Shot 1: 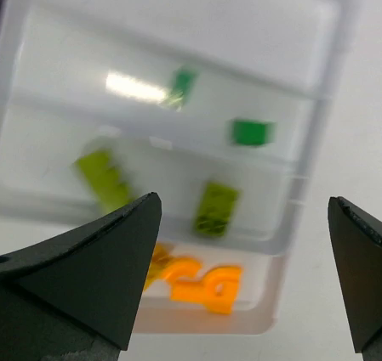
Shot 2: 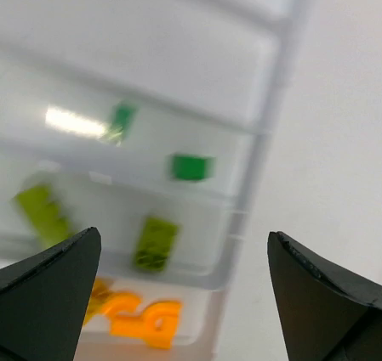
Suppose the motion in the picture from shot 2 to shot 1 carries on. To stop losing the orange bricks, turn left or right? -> Right
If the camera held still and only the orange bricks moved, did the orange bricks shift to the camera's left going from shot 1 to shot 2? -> Yes
